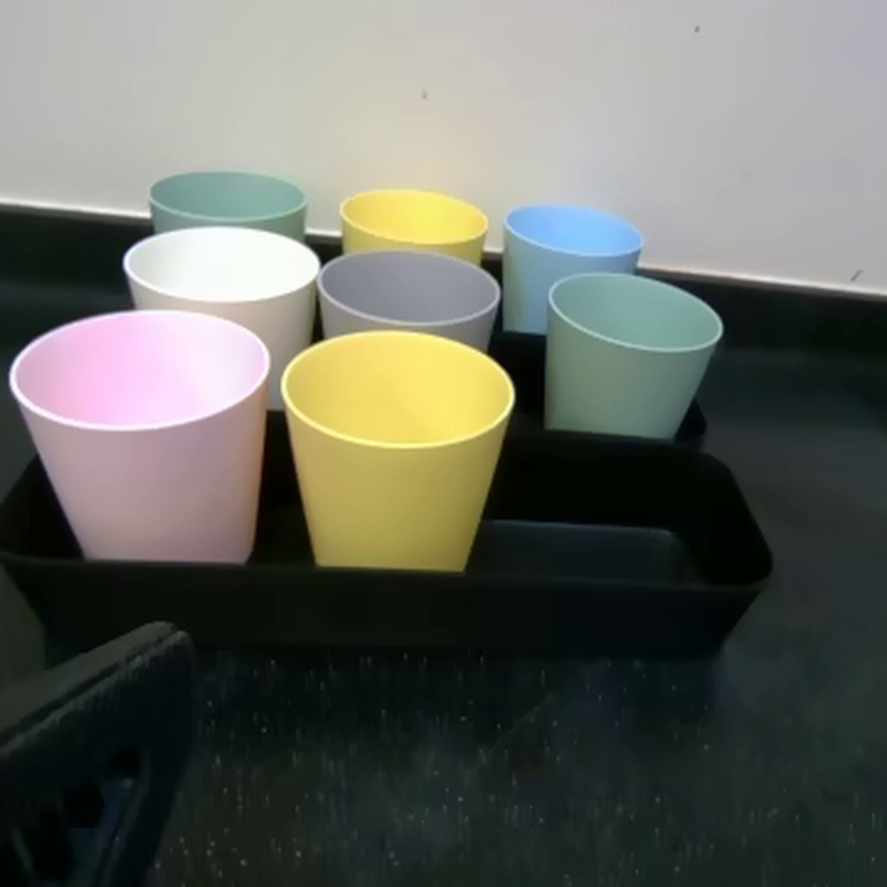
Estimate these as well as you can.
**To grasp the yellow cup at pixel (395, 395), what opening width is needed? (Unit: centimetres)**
Around 7 centimetres, I'd say.

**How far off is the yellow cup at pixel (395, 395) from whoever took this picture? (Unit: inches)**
12 inches or so.

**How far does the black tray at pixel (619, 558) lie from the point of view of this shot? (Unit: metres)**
0.35 metres.

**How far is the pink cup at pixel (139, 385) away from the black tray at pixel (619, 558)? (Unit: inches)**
About 8 inches, straight-line.

